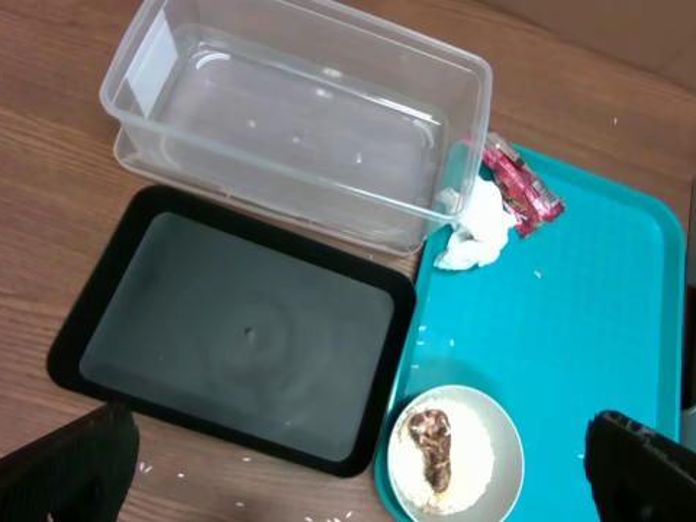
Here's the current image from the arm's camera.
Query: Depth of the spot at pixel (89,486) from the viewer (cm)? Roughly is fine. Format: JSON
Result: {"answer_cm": 8}
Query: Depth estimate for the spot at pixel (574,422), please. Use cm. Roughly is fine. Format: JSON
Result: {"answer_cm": 46}
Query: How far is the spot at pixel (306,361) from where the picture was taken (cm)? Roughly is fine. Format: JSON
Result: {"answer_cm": 44}
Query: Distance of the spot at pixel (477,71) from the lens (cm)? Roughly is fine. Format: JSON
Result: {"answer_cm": 45}
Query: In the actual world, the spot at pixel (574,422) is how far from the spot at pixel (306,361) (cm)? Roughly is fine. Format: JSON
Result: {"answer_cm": 28}
